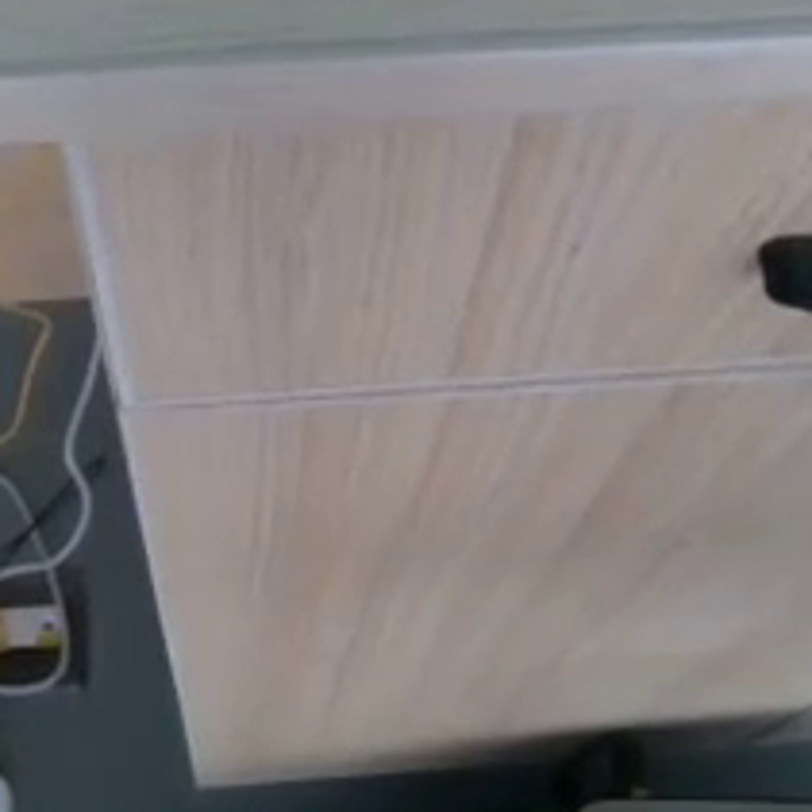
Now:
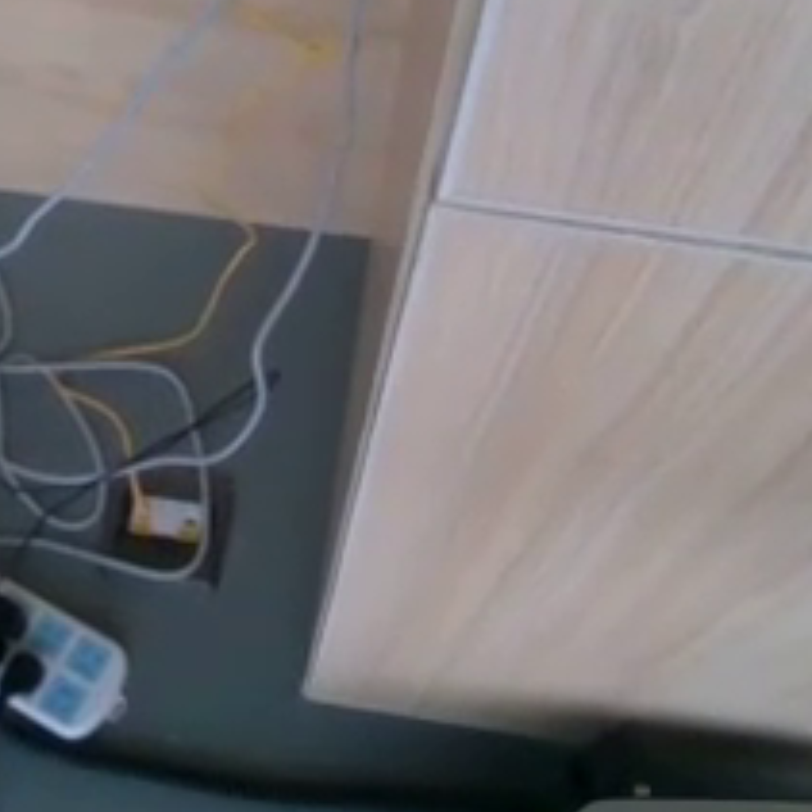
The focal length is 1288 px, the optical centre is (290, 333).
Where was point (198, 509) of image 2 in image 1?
[52, 611]
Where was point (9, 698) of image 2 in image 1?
out of view
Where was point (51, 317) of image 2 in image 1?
out of view
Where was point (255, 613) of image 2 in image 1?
[132, 706]
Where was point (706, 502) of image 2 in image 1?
[512, 576]
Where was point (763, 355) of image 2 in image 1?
[515, 462]
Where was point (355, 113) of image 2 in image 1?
hidden
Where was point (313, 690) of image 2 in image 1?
[205, 778]
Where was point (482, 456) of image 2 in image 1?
[275, 586]
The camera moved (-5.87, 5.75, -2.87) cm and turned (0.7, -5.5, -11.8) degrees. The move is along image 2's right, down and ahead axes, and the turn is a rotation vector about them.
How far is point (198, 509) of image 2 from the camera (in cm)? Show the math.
Match in image 1: (52, 611)
Lens distortion: small
Without the rotation = (52, 611) rotated by (-0.7, 5.5, 11.8) degrees = (124, 582)
Disparity in x = 124 − 198 = -74 px
Pixels from centre = 124 − 290 = -166 px
Depth = (focal length × move right − pixels from centre × move ahead) ÷ disparity = (1288 × (-5.87) − (-166) × (-2.87)) ÷ (-74) = (-7560.56 − 476.42) ÷ (-74) = -8036.98 ÷ (-74) = 108.6 cm
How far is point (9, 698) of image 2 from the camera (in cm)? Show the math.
Match in image 1: out of view, so can't triangulate
Estimated depth ≈ 99.9 cm
